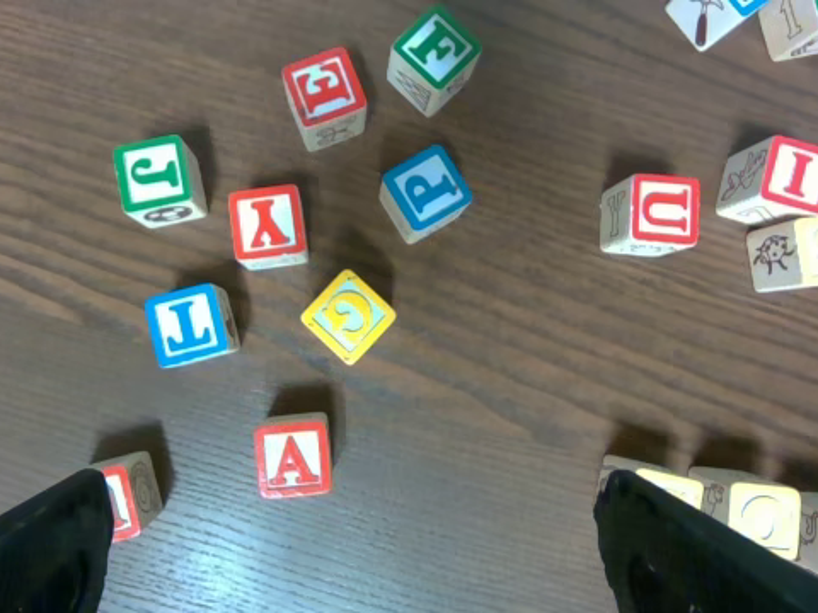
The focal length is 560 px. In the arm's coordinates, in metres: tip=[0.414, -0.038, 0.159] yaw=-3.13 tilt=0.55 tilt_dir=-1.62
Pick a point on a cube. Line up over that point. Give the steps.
Cube: at (423, 186)
Going straight down, the gripper lands at: (332, 412)
Gap right in the image: about 0.037 m
Gap up in the image: about 0.099 m
Image right, in the arm's axes = (cos(yaw), sin(yaw)) = (cos(-3.13), sin(-3.13)) = (-1.000, -0.012)
Image up, in the arm's axes = (-sin(yaw), cos(yaw)) = (0.012, -1.000)
Move = gap right * image right + gap up * image up = 0.037 * (-1.000, -0.012) + 0.099 * (0.012, -1.000) = (-0.036, -0.099) m
New position = tip + move = (0.414, -0.038) + (-0.036, -0.099) = (0.378, -0.137) m
Length of the move = sqrt((-0.036)^2 + (-0.099)^2) = 0.105 m
Lined up before moving (within 0.02 m)? 0.105 >= 0.02, so no
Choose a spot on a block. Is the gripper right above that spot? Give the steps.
Block: at (348, 315)
Going straight down, the gripper lands at: (332, 412)
Gap right in the image: about 0.005 m
Gap up in the image: about 0.043 m
Image right, in the arm's axes = (cos(yaw), sin(yaw)) = (cos(-3.13), sin(-3.13)) = (-1.000, -0.012)
Image up, in the arm's axes = (-sin(yaw), cos(yaw)) = (0.012, -1.000)
Move = gap right * image right + gap up * image up = 0.005 * (-1.000, -0.012) + 0.043 * (0.012, -1.000) = (-0.004, -0.043) m
New position = tip + move = (0.414, -0.038) + (-0.004, -0.043) = (0.410, -0.081) m
Length of the move = sqrt((-0.004)^2 + (-0.043)^2) = 0.043 m
Lined up (within 0.02 m)? 0.043 >= 0.02, so no
